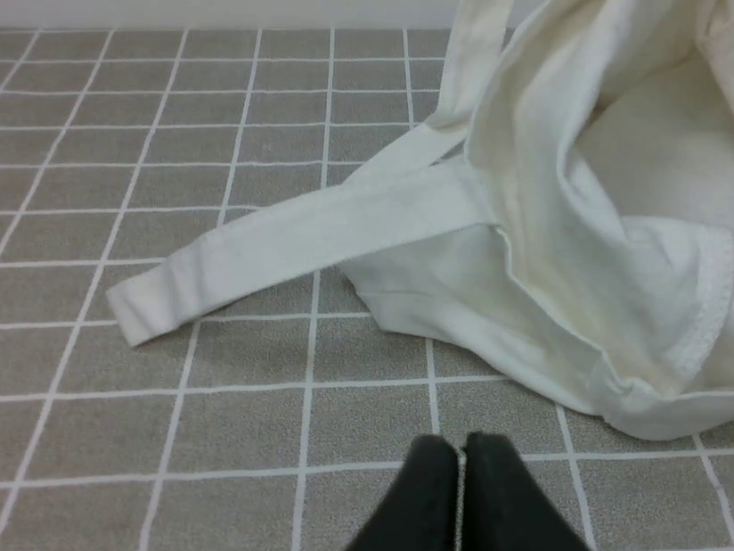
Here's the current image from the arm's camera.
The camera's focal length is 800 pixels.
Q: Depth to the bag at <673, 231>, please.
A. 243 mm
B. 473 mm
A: A. 243 mm
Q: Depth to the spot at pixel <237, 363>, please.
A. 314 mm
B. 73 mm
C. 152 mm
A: A. 314 mm
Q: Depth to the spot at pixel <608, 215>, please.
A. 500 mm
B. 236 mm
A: B. 236 mm
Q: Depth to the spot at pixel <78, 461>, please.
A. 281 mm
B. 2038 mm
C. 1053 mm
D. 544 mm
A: A. 281 mm
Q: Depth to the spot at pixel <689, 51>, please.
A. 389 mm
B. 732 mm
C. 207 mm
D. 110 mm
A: A. 389 mm
